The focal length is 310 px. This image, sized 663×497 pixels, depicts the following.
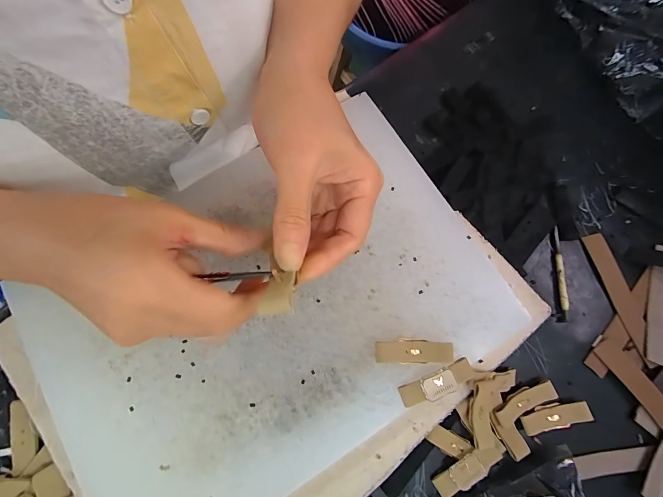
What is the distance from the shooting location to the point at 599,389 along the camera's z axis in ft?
0.93

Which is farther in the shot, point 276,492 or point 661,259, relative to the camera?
point 661,259

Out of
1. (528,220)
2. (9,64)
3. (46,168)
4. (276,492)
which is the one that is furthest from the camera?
(528,220)

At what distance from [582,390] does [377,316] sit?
20.9 cm

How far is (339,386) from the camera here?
9.36 inches

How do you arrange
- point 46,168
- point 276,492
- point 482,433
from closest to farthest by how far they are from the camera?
point 46,168, point 276,492, point 482,433

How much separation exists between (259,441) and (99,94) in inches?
9.71

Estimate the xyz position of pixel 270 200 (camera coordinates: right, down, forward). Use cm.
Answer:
(-5.4, -4.2, 27.1)

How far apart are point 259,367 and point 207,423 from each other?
0.175 feet

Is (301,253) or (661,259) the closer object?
(301,253)

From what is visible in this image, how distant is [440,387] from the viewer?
23.0cm

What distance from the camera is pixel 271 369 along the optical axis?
23.9 cm

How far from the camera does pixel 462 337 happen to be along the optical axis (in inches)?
9.90

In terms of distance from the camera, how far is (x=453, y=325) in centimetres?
25.2

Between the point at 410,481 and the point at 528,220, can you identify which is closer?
the point at 410,481

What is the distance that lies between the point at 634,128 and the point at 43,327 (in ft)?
1.99

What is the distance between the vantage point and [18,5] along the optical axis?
13.1cm

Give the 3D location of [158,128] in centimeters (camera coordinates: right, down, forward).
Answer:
(-11.1, -7.7, 19.5)

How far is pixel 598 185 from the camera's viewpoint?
326 mm

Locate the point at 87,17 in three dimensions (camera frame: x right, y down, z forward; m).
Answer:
(-0.116, -0.110, 0.146)

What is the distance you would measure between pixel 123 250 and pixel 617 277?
1.348 feet

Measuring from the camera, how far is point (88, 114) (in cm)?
16.9

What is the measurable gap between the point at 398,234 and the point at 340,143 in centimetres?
11.9
